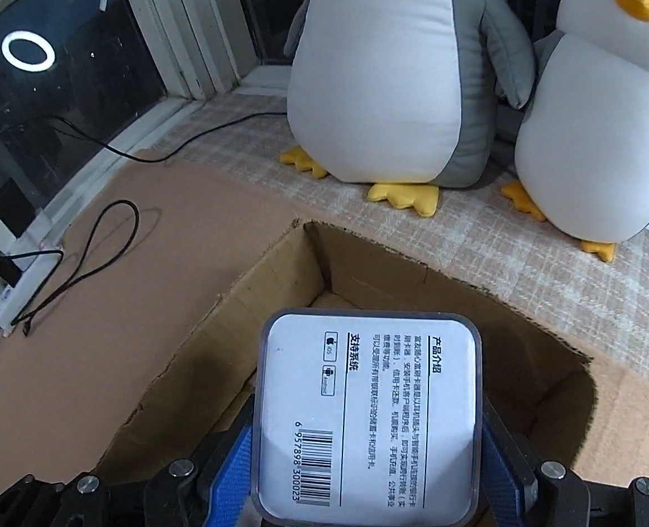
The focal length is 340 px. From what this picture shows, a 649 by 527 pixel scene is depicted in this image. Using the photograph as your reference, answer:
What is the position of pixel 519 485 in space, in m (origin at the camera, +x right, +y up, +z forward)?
(0.044, -0.050, 0.057)

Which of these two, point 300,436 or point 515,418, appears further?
point 515,418

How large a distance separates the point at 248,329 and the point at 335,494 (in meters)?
0.119

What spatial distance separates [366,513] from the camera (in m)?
0.076

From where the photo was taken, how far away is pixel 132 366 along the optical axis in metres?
0.230

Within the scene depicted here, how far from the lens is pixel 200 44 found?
1.345 ft

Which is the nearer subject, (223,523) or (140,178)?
(223,523)

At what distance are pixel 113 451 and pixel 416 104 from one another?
27.1 cm

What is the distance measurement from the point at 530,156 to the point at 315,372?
0.690ft

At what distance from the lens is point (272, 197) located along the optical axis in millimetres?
299

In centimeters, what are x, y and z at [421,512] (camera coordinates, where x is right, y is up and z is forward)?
(2.5, -6.7, 7.3)

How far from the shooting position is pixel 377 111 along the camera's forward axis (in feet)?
0.718

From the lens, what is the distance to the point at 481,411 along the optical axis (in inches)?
3.32

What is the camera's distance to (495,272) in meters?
0.218

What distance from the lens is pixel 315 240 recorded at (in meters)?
0.197

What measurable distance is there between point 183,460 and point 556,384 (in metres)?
0.158

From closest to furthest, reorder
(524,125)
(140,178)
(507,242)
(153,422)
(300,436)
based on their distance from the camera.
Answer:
(300,436)
(153,422)
(524,125)
(507,242)
(140,178)

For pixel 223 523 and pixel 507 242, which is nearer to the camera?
pixel 223 523

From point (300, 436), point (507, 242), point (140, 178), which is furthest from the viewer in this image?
point (140, 178)

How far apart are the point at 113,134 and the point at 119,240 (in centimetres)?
23.9

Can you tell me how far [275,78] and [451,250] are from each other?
0.364m

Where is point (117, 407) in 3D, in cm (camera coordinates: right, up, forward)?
(-16.2, -10.1, 21.3)

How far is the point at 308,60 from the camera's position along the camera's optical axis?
236mm
